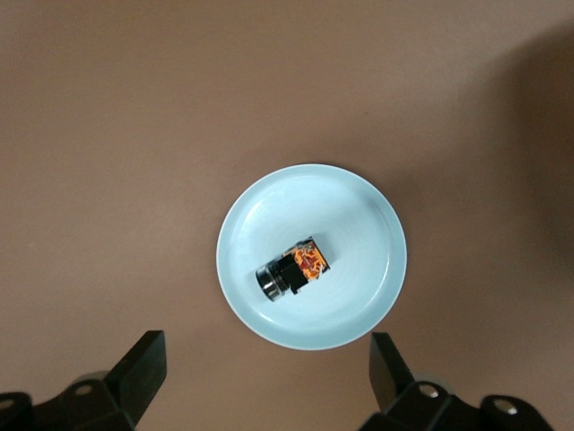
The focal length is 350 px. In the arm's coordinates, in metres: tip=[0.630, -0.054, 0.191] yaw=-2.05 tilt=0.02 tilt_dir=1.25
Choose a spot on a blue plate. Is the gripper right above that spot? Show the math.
Blue plate: pixel (324, 202)
Spot straight below the gripper: (282, 268)
Offset right in the picture ≈ 0.041 m
Offset up in the picture ≈ 0.062 m
Picture right, in the arm's axes = (cos(yaw), sin(yaw)) = (cos(-2.05), sin(-2.05)) = (-0.461, -0.887)
Picture up, in the arm's axes = (-sin(yaw), cos(yaw)) = (0.887, -0.461)
Move = offset right × picture right + offset up × picture up = 0.041 × (-0.461, -0.887) + 0.062 × (0.887, -0.461) = (0.036, -0.065) m
Target = tip + move = (0.630, -0.054) + (0.036, -0.065) = (0.666, -0.119) m
Distance to move = √(0.036² + (-0.065)²) = 0.074 m
Lined up (within 0.02 m)? 0.074 ≥ 0.02, so no
